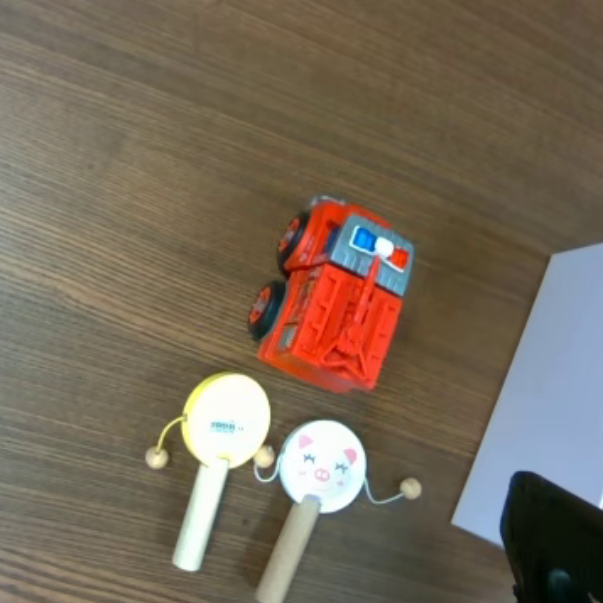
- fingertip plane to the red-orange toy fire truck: 14.7 cm.
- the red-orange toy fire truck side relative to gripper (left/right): Right.
